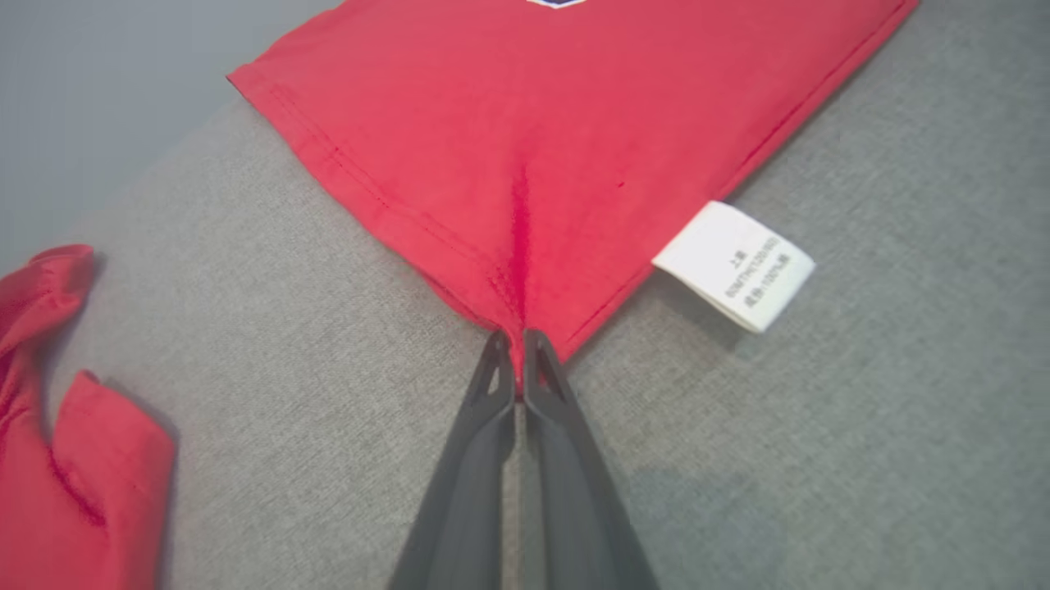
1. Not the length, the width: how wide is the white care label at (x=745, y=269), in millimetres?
30 mm
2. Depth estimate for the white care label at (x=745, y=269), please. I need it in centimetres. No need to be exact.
10 cm
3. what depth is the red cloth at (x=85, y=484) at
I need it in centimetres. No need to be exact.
13 cm
